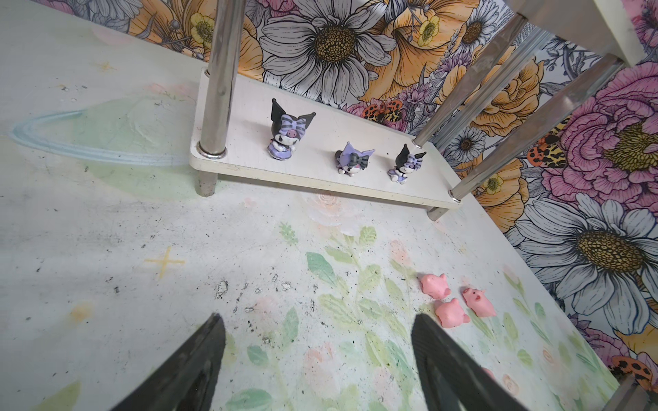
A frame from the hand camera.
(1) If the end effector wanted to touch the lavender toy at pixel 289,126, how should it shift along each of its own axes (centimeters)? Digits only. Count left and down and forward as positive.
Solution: 3.2, -4.0, 20.0
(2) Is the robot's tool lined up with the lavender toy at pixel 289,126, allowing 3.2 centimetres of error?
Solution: no
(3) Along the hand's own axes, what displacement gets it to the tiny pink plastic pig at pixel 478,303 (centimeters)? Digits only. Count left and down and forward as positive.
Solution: -26.3, 22.7, 20.1
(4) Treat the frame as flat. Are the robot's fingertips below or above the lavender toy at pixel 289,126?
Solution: below
